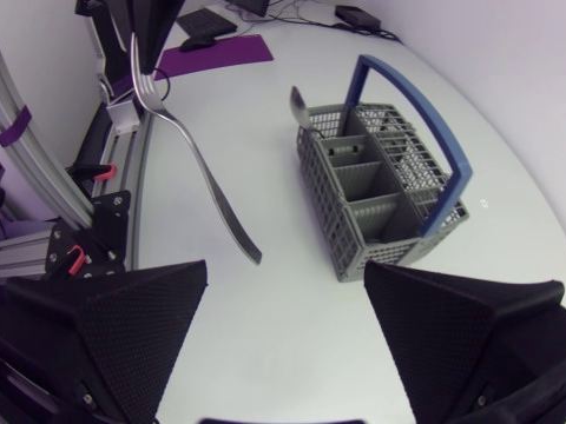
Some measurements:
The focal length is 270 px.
please estimate depth for the basket seen at 323,177
A. 31.7 centimeters
B. 9.8 centimeters
C. 17.6 centimeters
D. 57.0 centimeters

A.

Estimate the true distance between point 164,151 and the basket seen at 323,177.
A. 140.5 centimeters
B. 32.5 centimeters
C. 15.6 centimeters
D. 67.6 centimeters

B.

depth of point 307,13
A. 205.7 centimeters
B. 101.5 centimeters

B.

between point 313,210 and point 164,151 which is further from camera
A. point 164,151
B. point 313,210

A.

how far away is point 307,13 from point 244,50
A. 57.4 centimeters
B. 122.1 centimeters

A.

Estimate, in the real 3D scene, the distance from point 313,210 to point 285,191.
A. 5.4 centimeters
B. 1.8 centimeters
C. 3.1 centimeters

A.

What's the distance to point 244,50 from the camera position?
A. 72.4 centimeters
B. 105.7 centimeters

A.

